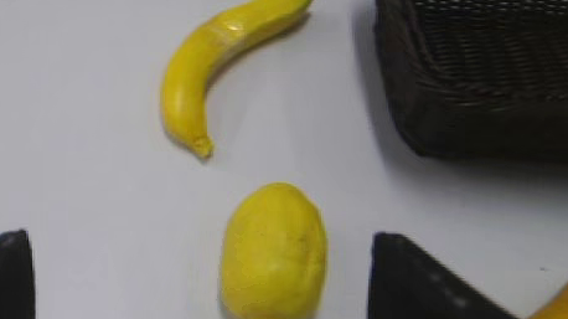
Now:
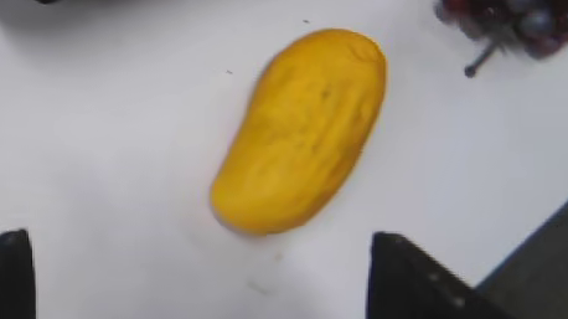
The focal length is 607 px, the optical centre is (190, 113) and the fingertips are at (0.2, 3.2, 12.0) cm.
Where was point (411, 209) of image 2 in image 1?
out of view
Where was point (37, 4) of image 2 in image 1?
[414, 155]
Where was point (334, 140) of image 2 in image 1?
out of view
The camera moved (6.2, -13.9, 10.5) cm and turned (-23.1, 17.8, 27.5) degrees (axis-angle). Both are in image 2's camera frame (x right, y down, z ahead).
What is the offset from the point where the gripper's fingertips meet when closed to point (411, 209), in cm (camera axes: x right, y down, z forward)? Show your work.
In image 1: out of view, so can't triangulate
Depth: about 33.3 cm
Right of the camera = (x - centre x) * depth / focal length = (411 - 190) * 33.3 / 607 = 12.1 cm
Down from the camera = (y - centre y) * depth / focal length = (209 - 113) * 33.3 / 607 = 5.3 cm
From the fingertips = (right, down, depth) - fingertips = (12.1, 5.3, 33.3) - (0.2, 3.2, 12.0) = (11.9, 2.1, 21.3) cm
Between the fingers? no
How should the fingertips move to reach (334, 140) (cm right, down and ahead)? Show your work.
In image 1: out of view, so can't triangulate
Depth: about 29.5 cm
Right of the camera = (x - centre x) * depth / focal length = (334 - 190) * 29.5 / 607 = 7.0 cm
Down from the camera = (y - centre y) * depth / focal length = (140 - 113) * 29.5 / 607 = 1.3 cm
From the fingertips = (right, down, depth) - fingertips = (7.0, 1.3, 29.5) - (0.2, 3.2, 12.0) = (6.8, -1.9, 17.5) cm
Between the fingers? no
